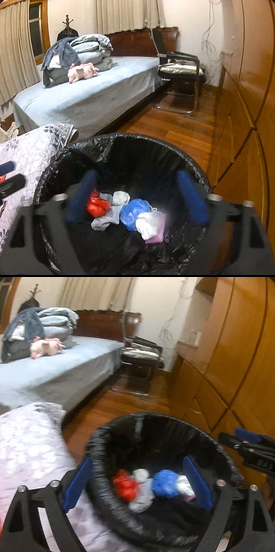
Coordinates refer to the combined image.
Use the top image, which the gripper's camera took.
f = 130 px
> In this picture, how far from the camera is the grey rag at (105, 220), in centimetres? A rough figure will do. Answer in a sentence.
From where the picture was taken, the grey rag at (105, 220) is about 28 cm away.
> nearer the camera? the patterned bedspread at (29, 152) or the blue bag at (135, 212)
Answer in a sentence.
Of the blue bag at (135, 212) and the patterned bedspread at (29, 152), the one nearer the lens is the blue bag.
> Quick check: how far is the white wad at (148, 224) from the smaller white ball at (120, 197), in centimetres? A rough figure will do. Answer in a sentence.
The white wad at (148, 224) and the smaller white ball at (120, 197) sit about 13 cm from each other.
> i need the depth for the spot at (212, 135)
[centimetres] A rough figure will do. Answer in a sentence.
The spot at (212, 135) lies at roughly 106 cm from the camera.
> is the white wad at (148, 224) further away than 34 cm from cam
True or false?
false
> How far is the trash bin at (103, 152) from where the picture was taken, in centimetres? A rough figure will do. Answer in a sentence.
From the viewpoint of this photo, the trash bin at (103, 152) is 30 cm away.
